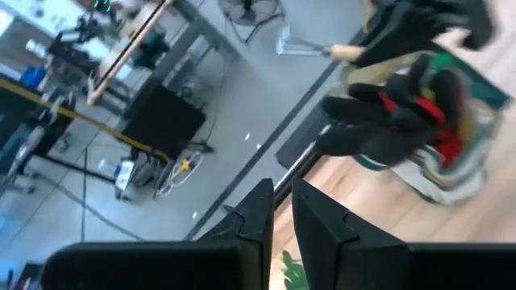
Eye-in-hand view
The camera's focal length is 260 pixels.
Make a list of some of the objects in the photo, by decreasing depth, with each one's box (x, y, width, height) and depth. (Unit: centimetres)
- white power strip: [115, 160, 20, 31]; 265.4 cm
- black box: [117, 81, 89, 79]; 224.4 cm
- black and red glove: [316, 55, 144, 110]; 26.0 cm

